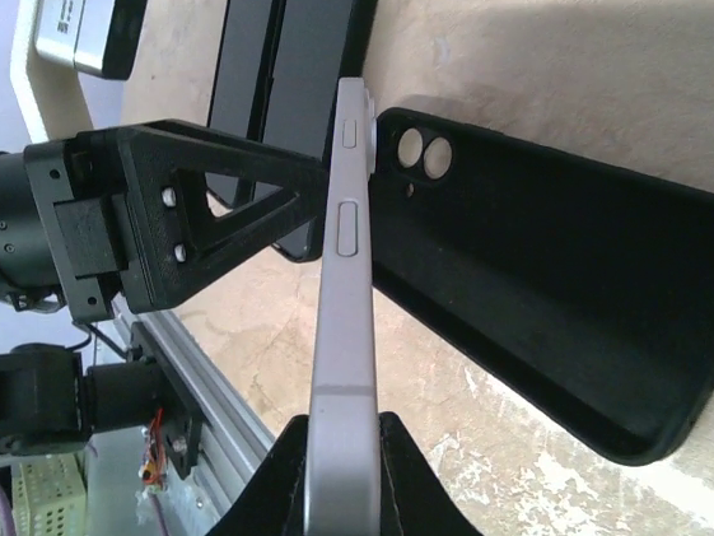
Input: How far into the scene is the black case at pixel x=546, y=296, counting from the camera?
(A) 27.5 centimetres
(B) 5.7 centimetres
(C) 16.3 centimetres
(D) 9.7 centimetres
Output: (C) 16.3 centimetres
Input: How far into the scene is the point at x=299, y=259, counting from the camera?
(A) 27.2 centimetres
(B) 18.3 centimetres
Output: (A) 27.2 centimetres
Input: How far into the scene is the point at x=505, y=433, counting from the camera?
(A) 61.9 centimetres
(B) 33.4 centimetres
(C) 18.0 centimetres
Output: (C) 18.0 centimetres
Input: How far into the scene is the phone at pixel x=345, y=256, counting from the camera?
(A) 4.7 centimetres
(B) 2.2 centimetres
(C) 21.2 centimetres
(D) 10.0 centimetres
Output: (D) 10.0 centimetres
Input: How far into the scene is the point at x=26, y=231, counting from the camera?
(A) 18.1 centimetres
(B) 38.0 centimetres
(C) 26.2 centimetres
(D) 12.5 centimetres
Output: (A) 18.1 centimetres
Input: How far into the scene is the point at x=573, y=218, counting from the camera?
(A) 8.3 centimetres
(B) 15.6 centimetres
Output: (B) 15.6 centimetres
